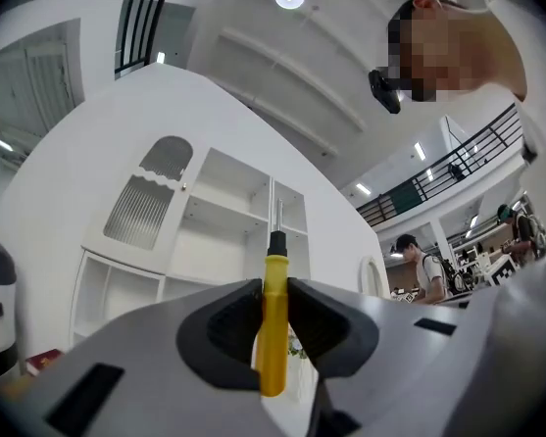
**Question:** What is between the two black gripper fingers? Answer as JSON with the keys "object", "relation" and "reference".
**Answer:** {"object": "screwdriver", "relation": "between", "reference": "black gripper fingers"}

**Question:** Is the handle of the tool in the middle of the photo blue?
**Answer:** No, the tool's handle is yellow.

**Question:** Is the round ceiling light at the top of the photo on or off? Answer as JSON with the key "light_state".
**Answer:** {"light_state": "on"}

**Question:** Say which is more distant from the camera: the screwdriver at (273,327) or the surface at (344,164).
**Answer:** The surface at (344,164).

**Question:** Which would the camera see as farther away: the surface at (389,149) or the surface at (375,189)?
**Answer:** The surface at (375,189).

